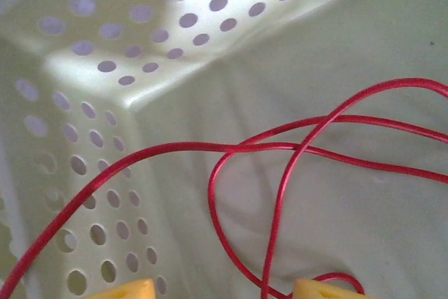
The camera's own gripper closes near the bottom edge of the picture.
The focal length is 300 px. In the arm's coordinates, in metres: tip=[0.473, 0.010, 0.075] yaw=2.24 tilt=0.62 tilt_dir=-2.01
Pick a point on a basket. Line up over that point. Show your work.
Basket: pixel (94, 66)
Going straight down, the gripper lands at: (259, 262)
Error right in the picture: about -0.066 m
Error up in the picture: about 0.093 m
Picture right, in the arm's axes = (cos(yaw), sin(yaw)) = (cos(2.24), sin(2.24)) = (-0.620, 0.784)
Picture up, in the arm's axes = (-sin(yaw), cos(yaw)) = (-0.784, -0.620)
Move = error right * picture right + error up * picture up = -0.066 * (-0.620, 0.784) + 0.093 * (-0.784, -0.620) = (-0.032, -0.109) m
Target = tip + move = (0.473, 0.010) + (-0.032, -0.109) = (0.441, -0.099) m
Length of the move = sqrt((-0.032)^2 + (-0.109)^2) = 0.114 m
Lined up already (within 0.02 m)? 0.114 >= 0.02, so no
